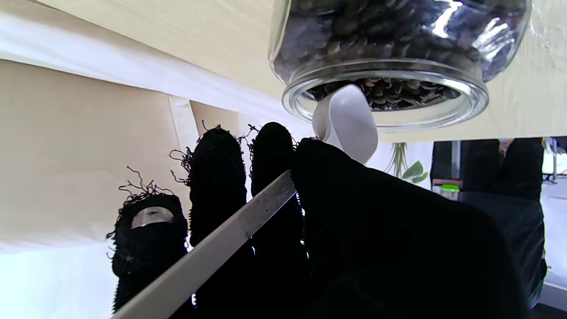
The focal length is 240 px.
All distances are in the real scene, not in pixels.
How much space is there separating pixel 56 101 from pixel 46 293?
219 millimetres

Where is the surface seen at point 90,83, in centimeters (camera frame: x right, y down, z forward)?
(-24.7, -9.9, 31.4)

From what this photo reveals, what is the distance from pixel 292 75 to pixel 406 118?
8.3cm

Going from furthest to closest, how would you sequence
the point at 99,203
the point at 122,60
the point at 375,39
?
the point at 122,60
the point at 99,203
the point at 375,39

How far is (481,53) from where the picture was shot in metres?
0.09

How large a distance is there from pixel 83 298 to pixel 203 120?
28.5cm

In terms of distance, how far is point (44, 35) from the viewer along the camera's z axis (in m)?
0.28

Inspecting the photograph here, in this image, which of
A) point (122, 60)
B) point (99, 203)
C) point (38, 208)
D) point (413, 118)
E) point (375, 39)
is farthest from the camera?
point (122, 60)

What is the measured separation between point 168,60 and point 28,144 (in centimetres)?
20.9

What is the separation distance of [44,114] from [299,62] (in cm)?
33.1

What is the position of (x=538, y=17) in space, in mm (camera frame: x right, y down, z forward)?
(246, -134, 223)

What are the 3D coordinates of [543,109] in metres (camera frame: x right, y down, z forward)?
(0.468, -0.088, 0.420)

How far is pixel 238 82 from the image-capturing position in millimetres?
450

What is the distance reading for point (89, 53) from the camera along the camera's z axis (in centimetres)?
31.3

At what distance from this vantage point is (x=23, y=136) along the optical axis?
0.869ft

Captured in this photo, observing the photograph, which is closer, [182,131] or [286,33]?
[286,33]

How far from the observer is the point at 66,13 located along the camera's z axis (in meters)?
0.30

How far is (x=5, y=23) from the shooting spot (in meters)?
0.26

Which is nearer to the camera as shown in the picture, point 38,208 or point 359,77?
point 359,77

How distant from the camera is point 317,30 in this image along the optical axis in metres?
0.09

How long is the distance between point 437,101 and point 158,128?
1.160 ft

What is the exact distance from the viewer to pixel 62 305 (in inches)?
10.51
